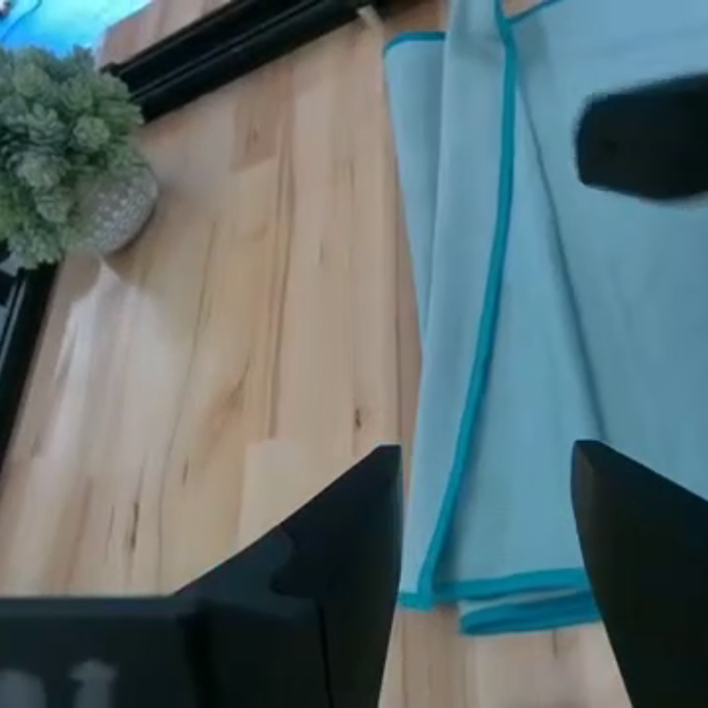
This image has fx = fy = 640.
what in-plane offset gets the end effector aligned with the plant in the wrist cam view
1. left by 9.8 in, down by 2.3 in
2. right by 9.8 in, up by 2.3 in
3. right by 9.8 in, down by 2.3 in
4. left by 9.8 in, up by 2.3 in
4. left by 9.8 in, up by 2.3 in
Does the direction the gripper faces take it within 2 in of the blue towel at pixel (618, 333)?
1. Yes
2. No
2. No
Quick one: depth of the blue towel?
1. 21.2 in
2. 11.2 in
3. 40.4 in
2. 11.2 in
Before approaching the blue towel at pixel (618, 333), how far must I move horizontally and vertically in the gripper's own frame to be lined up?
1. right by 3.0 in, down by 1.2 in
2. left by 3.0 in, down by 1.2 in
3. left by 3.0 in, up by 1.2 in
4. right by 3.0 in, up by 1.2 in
1. right by 3.0 in, down by 1.2 in
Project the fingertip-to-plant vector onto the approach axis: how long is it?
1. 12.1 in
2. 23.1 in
1. 12.1 in
